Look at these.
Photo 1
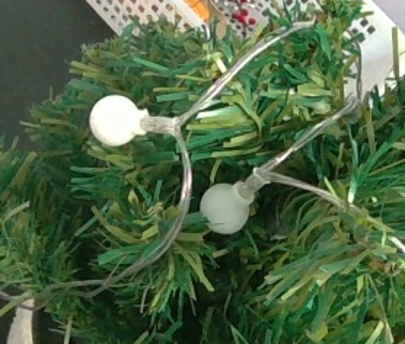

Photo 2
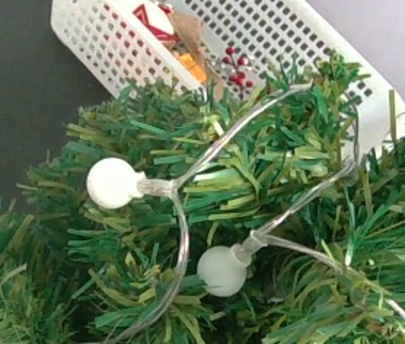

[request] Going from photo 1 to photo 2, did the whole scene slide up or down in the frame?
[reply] Down
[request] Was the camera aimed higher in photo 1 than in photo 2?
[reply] No
